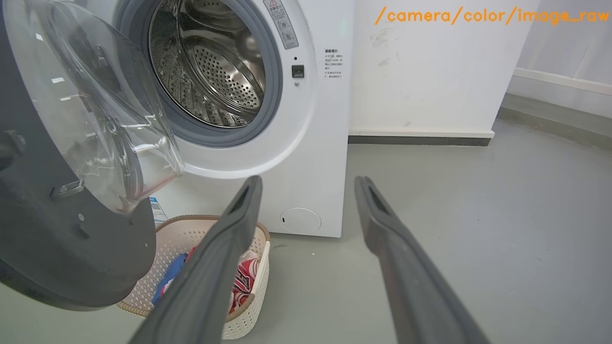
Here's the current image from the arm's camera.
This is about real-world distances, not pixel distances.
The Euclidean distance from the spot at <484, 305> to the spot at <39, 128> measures 0.793m.
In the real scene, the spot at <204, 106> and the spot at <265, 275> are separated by 0.613m, point to point.
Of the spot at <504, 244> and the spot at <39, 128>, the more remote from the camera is the spot at <504, 244>.
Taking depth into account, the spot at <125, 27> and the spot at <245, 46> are 0.394m apart.
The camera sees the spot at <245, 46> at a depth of 0.769m.
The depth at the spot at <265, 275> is 0.495m.
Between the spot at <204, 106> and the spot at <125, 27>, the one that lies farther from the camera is the spot at <204, 106>.
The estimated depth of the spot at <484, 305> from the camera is 0.530m.
